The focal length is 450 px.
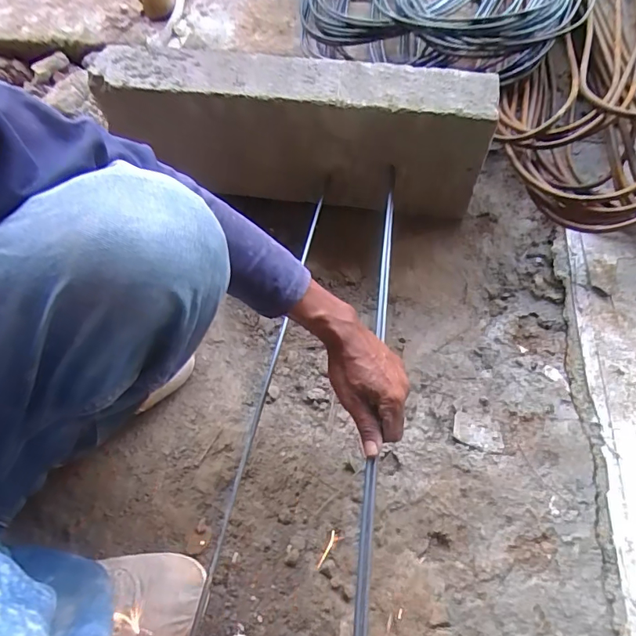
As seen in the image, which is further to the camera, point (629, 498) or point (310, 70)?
point (310, 70)

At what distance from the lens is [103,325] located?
242mm

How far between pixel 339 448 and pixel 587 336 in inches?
14.93

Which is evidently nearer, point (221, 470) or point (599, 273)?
point (221, 470)

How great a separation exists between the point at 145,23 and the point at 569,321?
1.07 metres

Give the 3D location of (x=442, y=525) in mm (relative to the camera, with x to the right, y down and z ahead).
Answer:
(154, 256, 554)

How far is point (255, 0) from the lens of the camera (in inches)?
42.99

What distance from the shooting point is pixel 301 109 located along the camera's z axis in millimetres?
637

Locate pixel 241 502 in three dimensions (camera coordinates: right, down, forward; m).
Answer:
(-0.097, 0.235, 0.572)

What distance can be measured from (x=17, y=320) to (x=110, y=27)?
1040mm

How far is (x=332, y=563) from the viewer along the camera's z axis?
542 millimetres

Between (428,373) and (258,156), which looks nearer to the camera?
(428,373)

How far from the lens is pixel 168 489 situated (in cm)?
56.3

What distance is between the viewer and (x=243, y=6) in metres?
1.09

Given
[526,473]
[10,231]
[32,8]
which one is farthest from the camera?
[32,8]

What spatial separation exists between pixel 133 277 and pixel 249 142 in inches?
21.24

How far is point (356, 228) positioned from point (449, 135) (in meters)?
0.22

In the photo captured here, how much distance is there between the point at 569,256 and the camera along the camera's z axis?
681 millimetres

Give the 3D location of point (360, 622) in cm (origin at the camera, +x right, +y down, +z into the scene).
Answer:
(4.9, 34.6, 51.1)

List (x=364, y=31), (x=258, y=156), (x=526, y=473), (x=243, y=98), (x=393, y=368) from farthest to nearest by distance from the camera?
(x=364, y=31) → (x=258, y=156) → (x=243, y=98) → (x=526, y=473) → (x=393, y=368)

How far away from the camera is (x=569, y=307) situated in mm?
654

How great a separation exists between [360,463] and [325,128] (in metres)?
0.48

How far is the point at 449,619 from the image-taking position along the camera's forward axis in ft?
1.65
